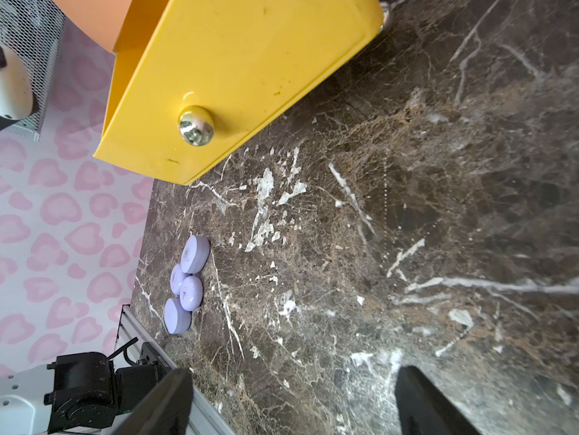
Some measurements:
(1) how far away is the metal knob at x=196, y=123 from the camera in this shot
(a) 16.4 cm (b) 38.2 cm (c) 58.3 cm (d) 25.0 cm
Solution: a
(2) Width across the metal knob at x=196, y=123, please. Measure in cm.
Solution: 2.1 cm.
